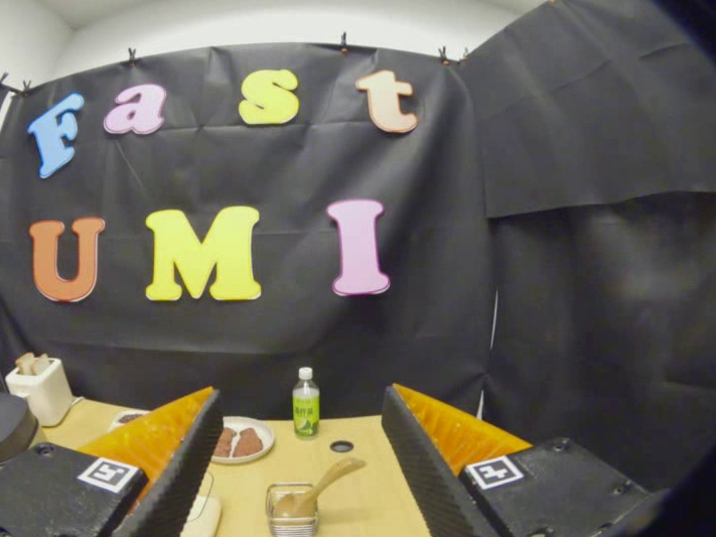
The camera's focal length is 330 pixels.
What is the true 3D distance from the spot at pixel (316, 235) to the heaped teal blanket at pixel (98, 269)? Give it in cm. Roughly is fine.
I can't answer that: there isn't a heaped teal blanket in the photo.
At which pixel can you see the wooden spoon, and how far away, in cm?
(306, 500), 36 centimeters
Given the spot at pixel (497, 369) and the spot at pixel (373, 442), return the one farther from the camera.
The spot at pixel (497, 369).
